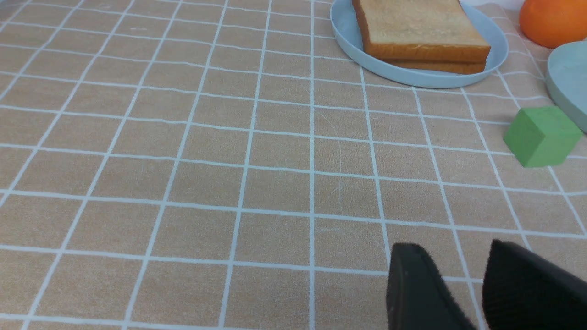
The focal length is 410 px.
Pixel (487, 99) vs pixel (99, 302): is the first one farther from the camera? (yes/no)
yes
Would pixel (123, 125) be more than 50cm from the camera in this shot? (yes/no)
no
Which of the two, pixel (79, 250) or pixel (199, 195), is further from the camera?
pixel (199, 195)
